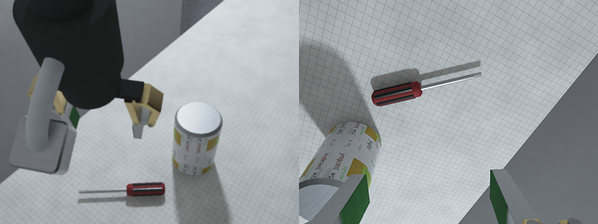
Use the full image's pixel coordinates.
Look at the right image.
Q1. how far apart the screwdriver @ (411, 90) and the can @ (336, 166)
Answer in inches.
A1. That's roughly 4.6 inches.

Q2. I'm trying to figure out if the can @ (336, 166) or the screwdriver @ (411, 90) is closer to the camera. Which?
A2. The nearer one is the can.

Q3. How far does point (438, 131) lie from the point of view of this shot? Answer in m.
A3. The camera is 0.327 meters from point (438, 131).

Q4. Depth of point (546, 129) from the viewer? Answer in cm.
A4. Close to 78.6 centimeters.

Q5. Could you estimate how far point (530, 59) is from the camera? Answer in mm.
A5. I'd estimate 281 millimeters.

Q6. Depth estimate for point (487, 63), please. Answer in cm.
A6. Its depth is about 27.9 centimeters.

